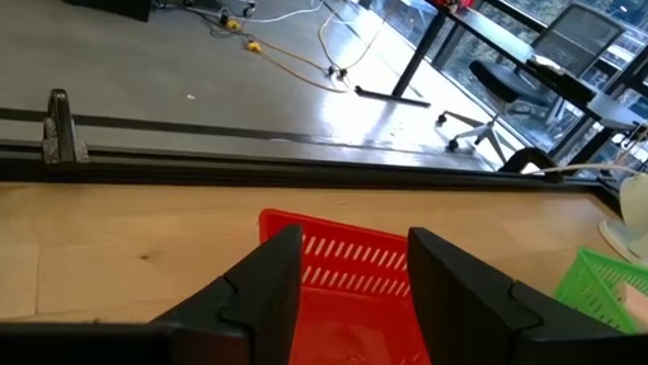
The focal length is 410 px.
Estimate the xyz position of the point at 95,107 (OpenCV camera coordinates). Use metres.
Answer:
(-0.961, -0.316, 1.691)

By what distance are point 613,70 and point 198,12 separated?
10.322ft

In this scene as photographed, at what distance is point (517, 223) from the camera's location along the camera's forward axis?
51.8 centimetres

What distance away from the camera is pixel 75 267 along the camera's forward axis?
0.24 metres

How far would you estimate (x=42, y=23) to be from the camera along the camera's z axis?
200.2 centimetres

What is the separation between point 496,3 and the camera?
3654mm

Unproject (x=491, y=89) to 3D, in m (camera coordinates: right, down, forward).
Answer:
(1.104, -0.616, 2.724)

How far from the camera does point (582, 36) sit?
2641mm

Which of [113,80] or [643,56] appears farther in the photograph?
[643,56]

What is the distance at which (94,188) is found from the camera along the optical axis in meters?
0.29

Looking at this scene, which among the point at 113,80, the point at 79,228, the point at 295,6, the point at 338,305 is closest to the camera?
the point at 79,228

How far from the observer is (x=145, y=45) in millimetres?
2259

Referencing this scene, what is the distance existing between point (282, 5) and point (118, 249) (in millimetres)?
3981

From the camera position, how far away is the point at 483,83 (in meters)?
2.76

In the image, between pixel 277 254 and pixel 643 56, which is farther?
pixel 643 56

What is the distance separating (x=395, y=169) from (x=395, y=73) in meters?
3.39

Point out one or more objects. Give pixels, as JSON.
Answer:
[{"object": "red mesh basket", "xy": [350, 309]}]

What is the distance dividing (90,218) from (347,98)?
265.9cm
